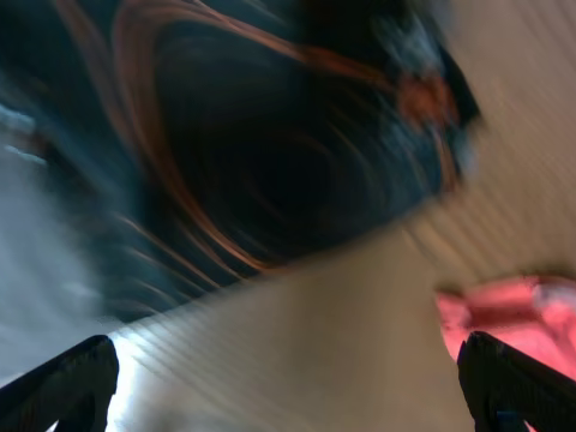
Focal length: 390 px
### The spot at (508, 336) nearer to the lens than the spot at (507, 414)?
no

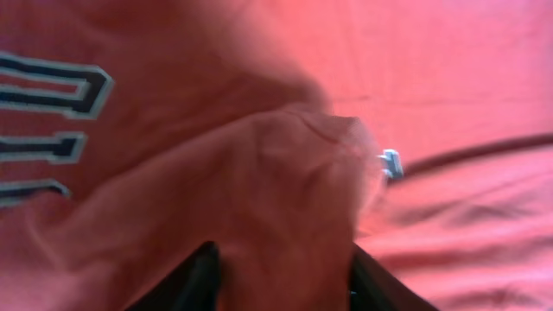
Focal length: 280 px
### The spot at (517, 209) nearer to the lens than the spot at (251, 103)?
no

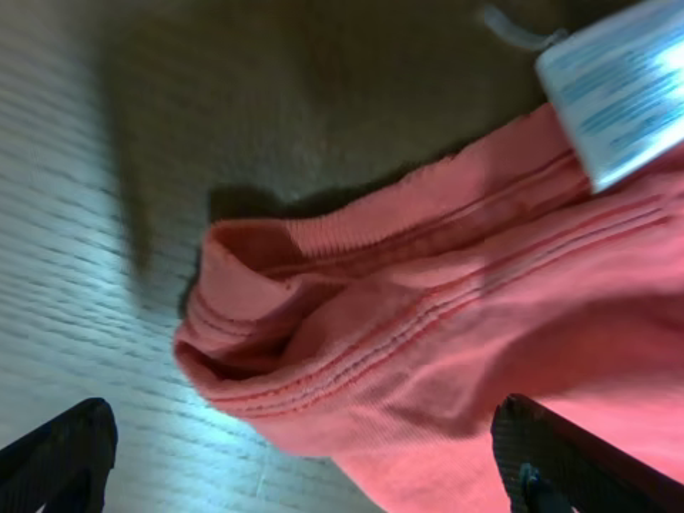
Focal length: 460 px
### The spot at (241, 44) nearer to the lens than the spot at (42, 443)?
no

